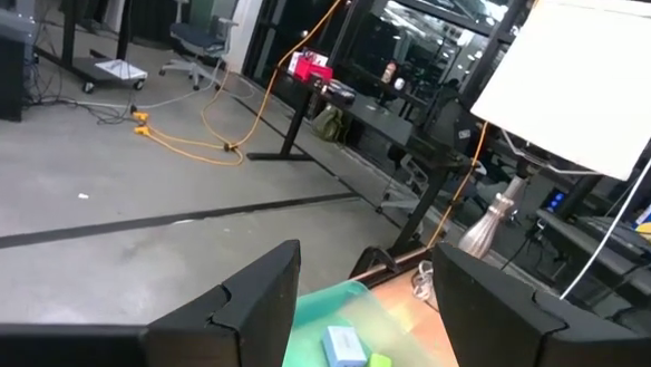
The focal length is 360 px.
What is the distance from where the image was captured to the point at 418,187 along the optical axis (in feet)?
10.497

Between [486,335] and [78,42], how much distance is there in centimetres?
431.1

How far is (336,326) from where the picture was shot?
54.4 centimetres

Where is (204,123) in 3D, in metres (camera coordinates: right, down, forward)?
(-1.072, -0.532, 3.230)

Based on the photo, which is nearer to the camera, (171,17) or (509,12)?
(509,12)

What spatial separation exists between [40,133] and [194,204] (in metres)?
1.007

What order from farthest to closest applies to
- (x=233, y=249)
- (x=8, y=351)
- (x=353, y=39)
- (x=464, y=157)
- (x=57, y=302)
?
(x=353, y=39)
(x=464, y=157)
(x=233, y=249)
(x=57, y=302)
(x=8, y=351)

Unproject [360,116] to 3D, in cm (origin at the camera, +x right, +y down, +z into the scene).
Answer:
(22.7, -42.8, 233.2)

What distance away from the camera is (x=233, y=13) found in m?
4.169

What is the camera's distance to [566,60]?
509 millimetres

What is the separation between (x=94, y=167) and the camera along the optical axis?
2.072 metres

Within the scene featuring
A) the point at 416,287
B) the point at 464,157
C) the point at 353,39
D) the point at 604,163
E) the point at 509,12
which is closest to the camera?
the point at 604,163

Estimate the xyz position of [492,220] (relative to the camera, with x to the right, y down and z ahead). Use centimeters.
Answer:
(30.9, 6.9, 66.1)

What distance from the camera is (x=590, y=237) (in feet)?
3.426

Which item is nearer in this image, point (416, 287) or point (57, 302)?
point (416, 287)

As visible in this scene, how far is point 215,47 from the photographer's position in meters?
3.793

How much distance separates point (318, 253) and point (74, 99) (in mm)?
2097

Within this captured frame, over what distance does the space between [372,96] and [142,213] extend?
267.7 cm

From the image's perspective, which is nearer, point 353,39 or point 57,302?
point 57,302

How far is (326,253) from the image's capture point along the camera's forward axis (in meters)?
2.253

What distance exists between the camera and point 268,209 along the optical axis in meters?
2.434

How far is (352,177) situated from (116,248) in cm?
225.4

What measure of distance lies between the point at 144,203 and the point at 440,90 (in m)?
2.389
